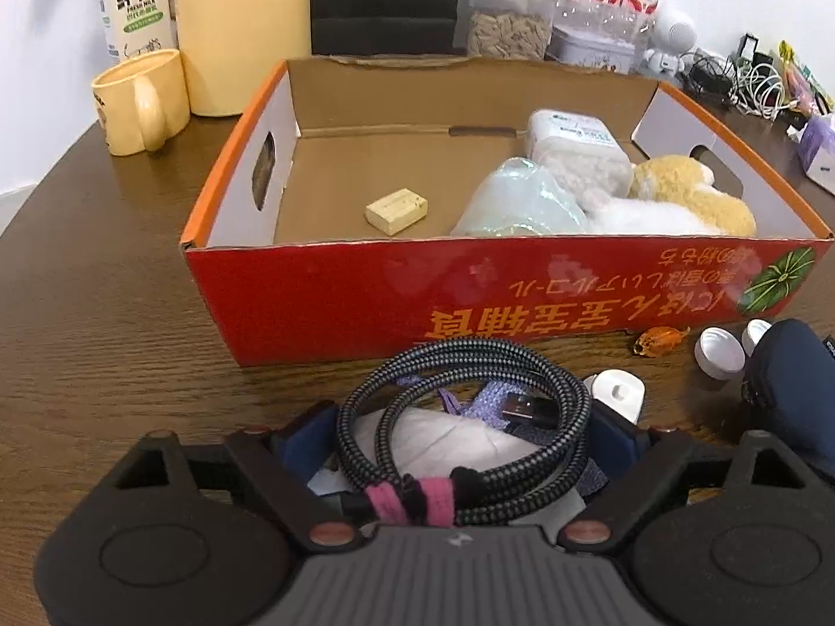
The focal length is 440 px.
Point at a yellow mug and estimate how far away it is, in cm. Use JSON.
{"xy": [139, 103], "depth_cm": 25.2}
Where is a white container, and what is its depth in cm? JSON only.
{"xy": [575, 142], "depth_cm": 26.1}
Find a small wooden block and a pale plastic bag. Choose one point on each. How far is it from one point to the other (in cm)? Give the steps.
Small wooden block: at (397, 211), depth ≈ 24.7 cm
Pale plastic bag: at (523, 201), depth ≈ 18.9 cm
Difference across the image ≈ 6.5 cm
Depth difference = 24.7 - 18.9 = 5.8 cm
Distance = sqrt(difference across the image^2 + depth difference^2) = sqrt(6.5^2 + 5.8^2) = 8.7 cm
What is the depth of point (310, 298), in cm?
14.9
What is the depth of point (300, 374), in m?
0.181
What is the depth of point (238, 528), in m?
0.055
